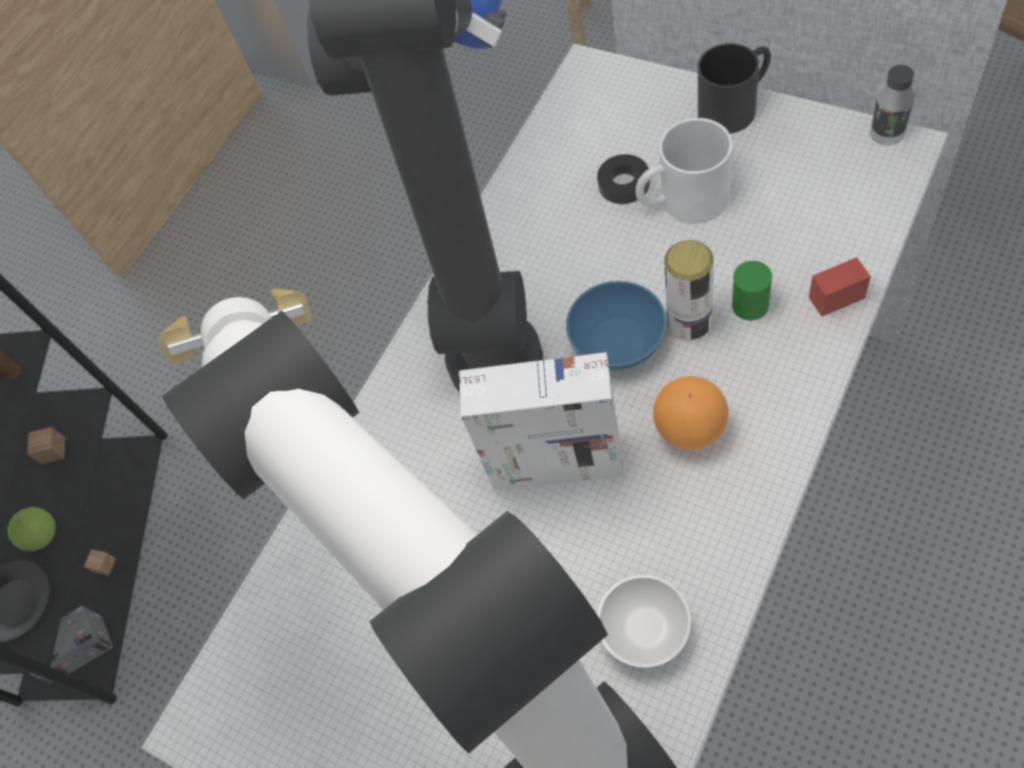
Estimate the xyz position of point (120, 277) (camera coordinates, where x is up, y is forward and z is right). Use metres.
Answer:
(0.250, 2.384, -0.920)

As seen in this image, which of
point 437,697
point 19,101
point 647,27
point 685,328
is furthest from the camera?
point 19,101

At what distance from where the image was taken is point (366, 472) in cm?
70.5

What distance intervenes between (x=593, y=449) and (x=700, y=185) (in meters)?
0.368

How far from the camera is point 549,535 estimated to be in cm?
111.3

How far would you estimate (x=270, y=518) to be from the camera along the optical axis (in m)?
2.020

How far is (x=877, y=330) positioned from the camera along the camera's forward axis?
1.973m

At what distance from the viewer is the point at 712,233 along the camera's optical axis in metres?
1.268

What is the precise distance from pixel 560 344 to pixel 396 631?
654 millimetres

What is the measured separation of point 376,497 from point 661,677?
0.467 m

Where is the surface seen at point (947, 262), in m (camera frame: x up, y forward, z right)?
(0.246, 2.053, 0.881)

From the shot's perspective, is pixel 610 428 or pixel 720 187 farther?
pixel 720 187

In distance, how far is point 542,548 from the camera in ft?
2.044

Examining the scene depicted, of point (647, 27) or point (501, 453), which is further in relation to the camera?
point (647, 27)

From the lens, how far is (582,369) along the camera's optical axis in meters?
0.988

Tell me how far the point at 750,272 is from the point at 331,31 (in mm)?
582

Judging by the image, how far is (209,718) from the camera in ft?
3.528
